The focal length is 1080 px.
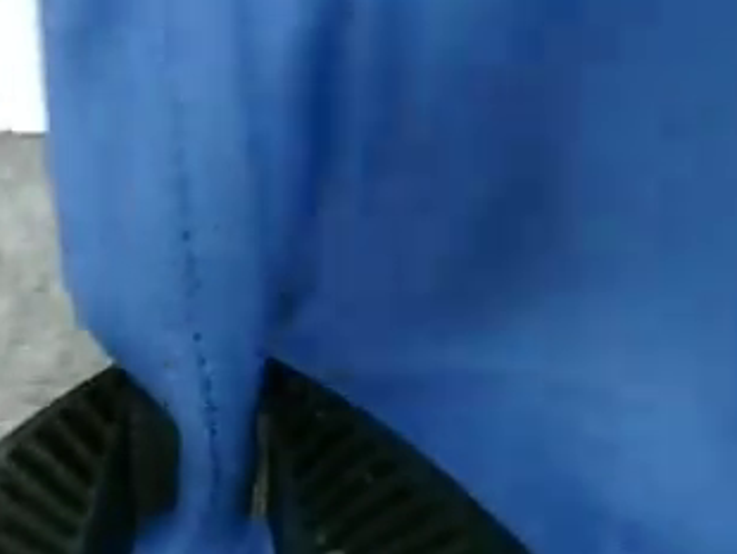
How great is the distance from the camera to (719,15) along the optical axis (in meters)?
0.12

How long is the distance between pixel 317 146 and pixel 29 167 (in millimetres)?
38

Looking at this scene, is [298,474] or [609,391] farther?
[609,391]

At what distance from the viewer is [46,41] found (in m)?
0.11

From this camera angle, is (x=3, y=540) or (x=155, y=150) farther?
(x=155, y=150)

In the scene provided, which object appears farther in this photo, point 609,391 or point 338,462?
point 609,391

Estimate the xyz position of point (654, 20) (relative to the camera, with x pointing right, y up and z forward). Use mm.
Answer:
(31, 28, 119)

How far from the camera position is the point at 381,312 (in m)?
0.14

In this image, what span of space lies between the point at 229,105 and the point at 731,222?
6.2 cm

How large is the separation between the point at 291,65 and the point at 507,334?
4.8 centimetres

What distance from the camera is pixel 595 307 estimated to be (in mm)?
140

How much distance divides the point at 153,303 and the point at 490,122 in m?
0.04

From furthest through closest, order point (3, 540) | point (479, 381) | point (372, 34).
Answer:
point (479, 381) → point (372, 34) → point (3, 540)

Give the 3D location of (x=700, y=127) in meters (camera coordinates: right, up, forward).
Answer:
(0.037, 0.017, 0.127)

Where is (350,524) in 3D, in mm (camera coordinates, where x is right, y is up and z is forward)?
(-2, -22, 98)

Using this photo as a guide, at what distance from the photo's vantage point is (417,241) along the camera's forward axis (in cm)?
13.1

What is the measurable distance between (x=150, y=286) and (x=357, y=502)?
1.52 inches

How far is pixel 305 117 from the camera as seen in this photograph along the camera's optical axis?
0.12 m

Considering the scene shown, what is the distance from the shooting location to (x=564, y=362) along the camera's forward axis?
0.14m

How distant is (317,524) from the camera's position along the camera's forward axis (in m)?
0.10

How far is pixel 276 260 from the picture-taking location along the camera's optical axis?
0.13 meters

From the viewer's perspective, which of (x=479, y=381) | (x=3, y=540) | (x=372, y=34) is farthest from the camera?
(x=479, y=381)

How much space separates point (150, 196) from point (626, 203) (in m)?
0.06
